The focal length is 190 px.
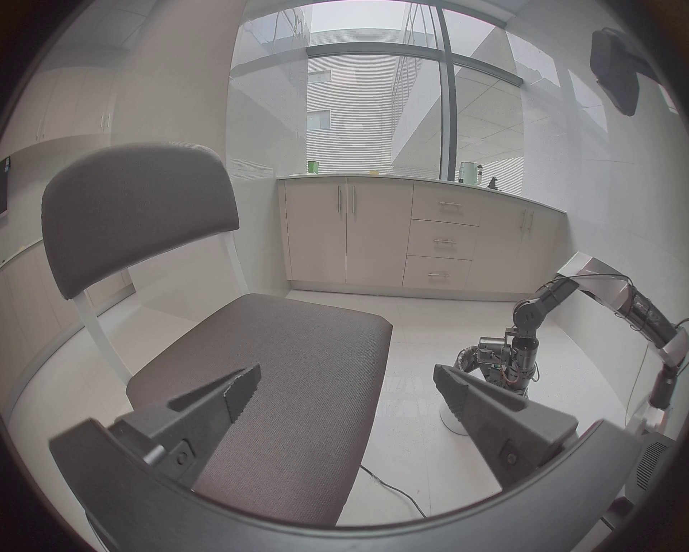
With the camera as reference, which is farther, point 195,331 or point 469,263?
point 469,263

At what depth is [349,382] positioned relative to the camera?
218 millimetres

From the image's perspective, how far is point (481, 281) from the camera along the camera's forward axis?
110.5 centimetres

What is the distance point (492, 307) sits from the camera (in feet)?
3.758

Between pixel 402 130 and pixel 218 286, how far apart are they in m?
1.691

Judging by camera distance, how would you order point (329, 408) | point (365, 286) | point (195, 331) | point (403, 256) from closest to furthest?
point (329, 408)
point (195, 331)
point (403, 256)
point (365, 286)

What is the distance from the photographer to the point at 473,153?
3.949 ft

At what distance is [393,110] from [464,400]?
1.848 m

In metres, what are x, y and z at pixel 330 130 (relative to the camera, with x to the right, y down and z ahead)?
(-0.115, -1.224, 1.320)

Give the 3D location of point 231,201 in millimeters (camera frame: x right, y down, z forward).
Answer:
(-257, -169, 368)

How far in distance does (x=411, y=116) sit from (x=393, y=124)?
16.8cm

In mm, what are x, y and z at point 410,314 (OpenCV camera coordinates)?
(413, 238, 1108)

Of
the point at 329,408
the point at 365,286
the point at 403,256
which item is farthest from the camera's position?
the point at 365,286

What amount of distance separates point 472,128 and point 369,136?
2.933ft

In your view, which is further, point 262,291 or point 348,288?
point 348,288

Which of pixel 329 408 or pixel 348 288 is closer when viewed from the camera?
pixel 329 408

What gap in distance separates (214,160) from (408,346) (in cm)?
101.2

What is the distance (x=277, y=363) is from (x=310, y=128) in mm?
1765

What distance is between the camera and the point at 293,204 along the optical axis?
105.2 centimetres

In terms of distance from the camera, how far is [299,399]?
193 mm

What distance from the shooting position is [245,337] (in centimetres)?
29.0

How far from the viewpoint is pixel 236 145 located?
0.591m

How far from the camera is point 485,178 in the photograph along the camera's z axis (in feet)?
4.020
